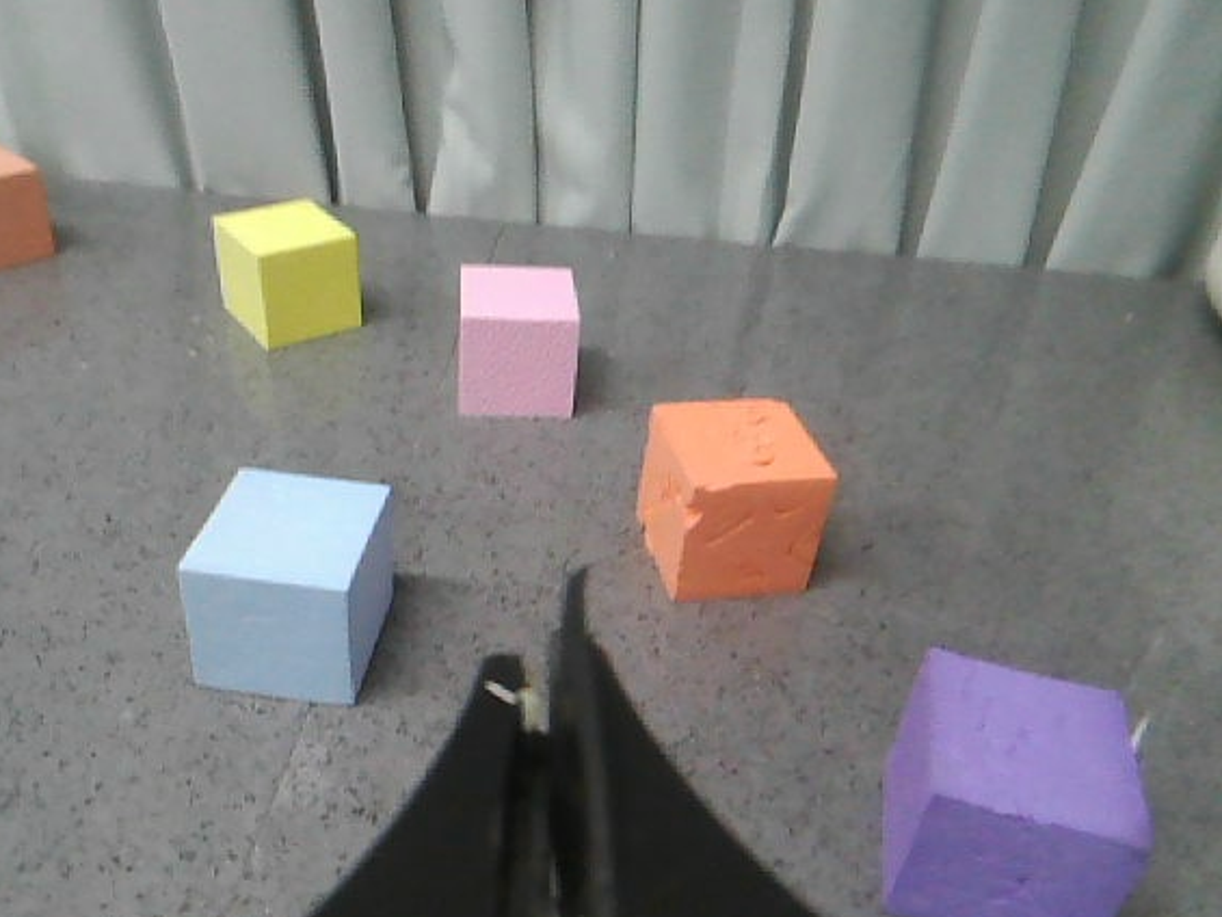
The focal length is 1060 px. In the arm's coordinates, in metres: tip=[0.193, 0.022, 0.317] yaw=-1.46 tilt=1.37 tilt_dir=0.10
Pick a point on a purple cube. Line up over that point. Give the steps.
Purple cube: at (1015, 805)
Going straight down, the gripper lands: below the picture
Gap right in the picture ≈ 0.133 m
Gap up in the picture ≈ 0.116 m
Picture right, in the arm's axes = (cos(yaw), sin(yaw)) = (cos(-1.46), sin(-1.46)) = (0.111, -0.994)
Picture up, in the arm's axes = (-sin(yaw), cos(yaw)) = (0.994, 0.111)
Move = gap right * picture right + gap up * picture up = 0.133 * (0.111, -0.994) + 0.116 * (0.994, 0.111) = (0.130, -0.119) m
New position = tip + move = (0.193, 0.022) + (0.130, -0.119) = (0.323, -0.097) m
Distance to move = sqrt(0.130^2 + (-0.119)^2) = 0.176 m
Already lined up (within 0.02 m)? 0.176 >= 0.02, so no
